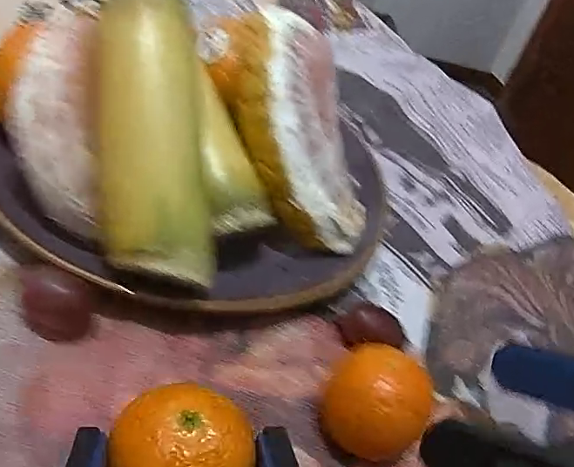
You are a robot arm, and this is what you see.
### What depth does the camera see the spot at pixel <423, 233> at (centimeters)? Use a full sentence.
In this image, the depth of the spot at pixel <423, 233> is roughly 26.7 cm.

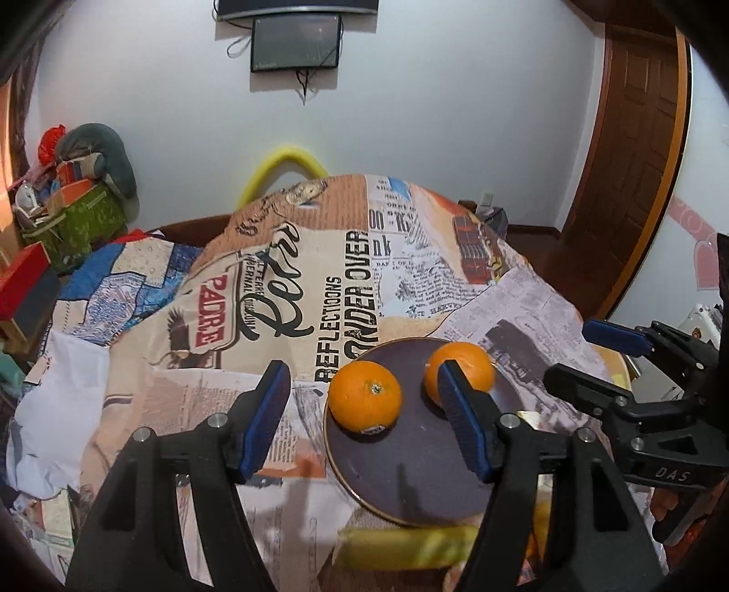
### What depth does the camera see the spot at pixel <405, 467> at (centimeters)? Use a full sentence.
In this image, the depth of the spot at pixel <405, 467> is roughly 20.2 cm.

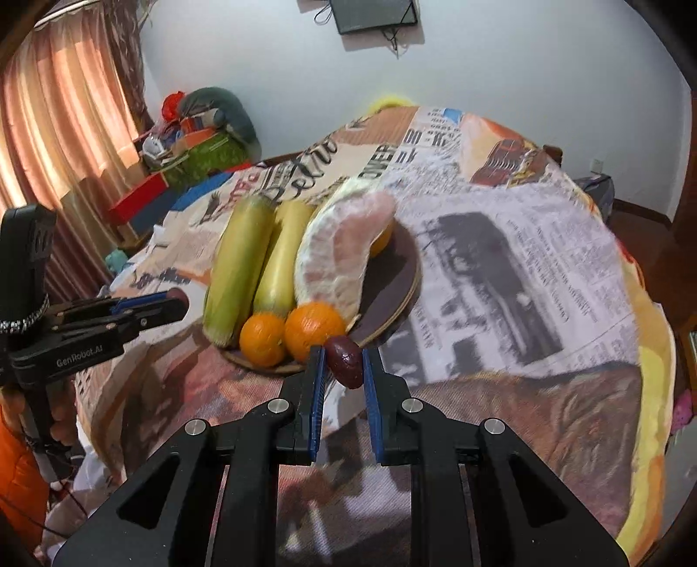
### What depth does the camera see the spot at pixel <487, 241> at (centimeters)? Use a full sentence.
In this image, the depth of the spot at pixel <487, 241> is roughly 21.6 cm.

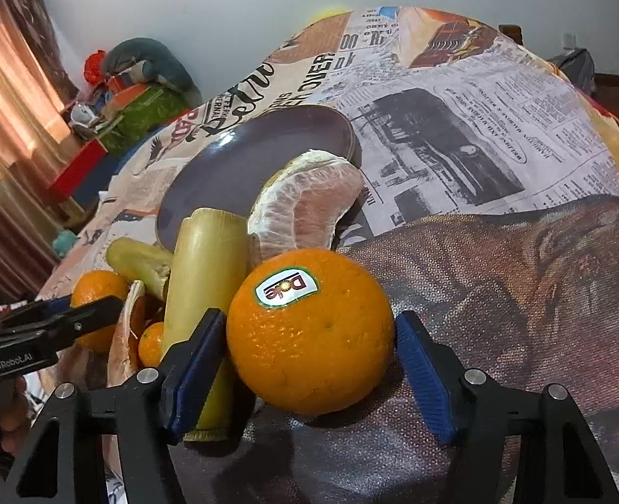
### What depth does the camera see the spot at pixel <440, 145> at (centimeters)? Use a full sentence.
In this image, the depth of the spot at pixel <440, 145> is roughly 20.1 cm.

